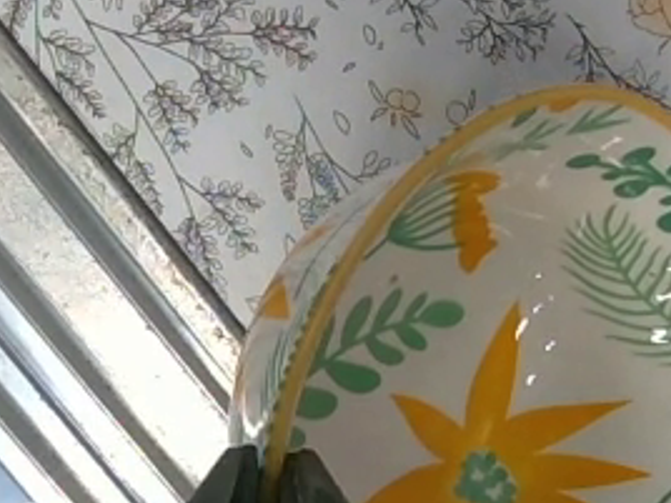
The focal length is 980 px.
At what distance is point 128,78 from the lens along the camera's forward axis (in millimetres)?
273

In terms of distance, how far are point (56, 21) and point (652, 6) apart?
15.7cm

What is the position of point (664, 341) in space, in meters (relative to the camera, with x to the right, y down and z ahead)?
(0.066, 0.019, 0.202)

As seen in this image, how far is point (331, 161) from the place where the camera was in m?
0.273

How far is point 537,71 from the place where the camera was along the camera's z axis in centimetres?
26.2

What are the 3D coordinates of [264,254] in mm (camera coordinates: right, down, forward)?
(-21, 1, 280)

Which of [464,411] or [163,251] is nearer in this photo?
[464,411]

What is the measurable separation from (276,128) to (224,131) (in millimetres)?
15

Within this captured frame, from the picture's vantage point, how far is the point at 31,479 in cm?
30.3

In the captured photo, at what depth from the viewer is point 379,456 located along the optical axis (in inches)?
7.31

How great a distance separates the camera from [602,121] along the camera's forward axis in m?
0.176

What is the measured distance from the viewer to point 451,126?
26.8 cm

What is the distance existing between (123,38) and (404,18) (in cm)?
7.6

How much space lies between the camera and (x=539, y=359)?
0.203 meters

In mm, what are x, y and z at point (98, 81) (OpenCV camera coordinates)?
(-66, -47, 274)

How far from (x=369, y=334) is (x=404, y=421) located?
0.87 inches

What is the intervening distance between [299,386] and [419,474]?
6.5cm

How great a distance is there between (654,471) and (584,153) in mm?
70

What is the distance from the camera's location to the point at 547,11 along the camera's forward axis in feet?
0.851

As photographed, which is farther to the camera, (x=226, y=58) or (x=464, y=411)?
(x=226, y=58)
